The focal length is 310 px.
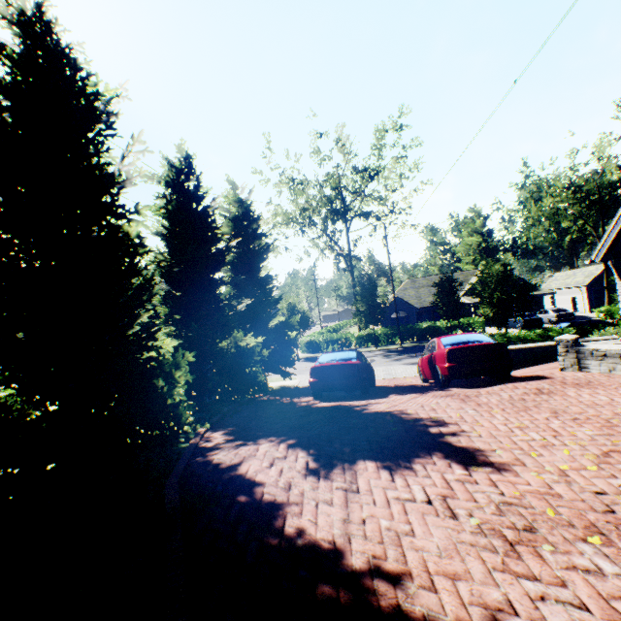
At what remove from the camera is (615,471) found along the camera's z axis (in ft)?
12.3

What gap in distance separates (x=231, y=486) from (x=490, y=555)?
11.1ft

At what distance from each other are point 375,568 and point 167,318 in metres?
9.98

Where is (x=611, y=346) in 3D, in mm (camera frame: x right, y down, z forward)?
(7281, 879, 7504)

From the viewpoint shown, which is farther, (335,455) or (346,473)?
(335,455)

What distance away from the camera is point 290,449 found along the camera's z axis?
224 inches

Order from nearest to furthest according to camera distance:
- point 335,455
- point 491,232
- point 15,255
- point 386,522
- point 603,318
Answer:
point 386,522, point 335,455, point 15,255, point 603,318, point 491,232

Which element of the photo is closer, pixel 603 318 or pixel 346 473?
pixel 346 473

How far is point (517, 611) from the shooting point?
2264mm

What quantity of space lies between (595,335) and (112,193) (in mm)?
18199

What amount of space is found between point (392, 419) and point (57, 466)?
636 centimetres

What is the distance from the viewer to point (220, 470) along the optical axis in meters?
5.23

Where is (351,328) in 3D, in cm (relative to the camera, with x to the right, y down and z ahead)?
(1020, 444, 7681)

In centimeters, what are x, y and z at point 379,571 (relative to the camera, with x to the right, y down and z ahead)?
(62, 234, 279)

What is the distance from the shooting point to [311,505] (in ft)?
12.8

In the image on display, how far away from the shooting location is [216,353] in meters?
13.0

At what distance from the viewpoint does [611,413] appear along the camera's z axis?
5309mm

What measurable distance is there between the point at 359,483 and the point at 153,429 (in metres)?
5.25

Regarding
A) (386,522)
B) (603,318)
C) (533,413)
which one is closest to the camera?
(386,522)

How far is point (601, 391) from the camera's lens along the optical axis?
254 inches

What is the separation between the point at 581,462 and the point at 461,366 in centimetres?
465

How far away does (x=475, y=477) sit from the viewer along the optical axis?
4.00m

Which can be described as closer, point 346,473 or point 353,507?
point 353,507
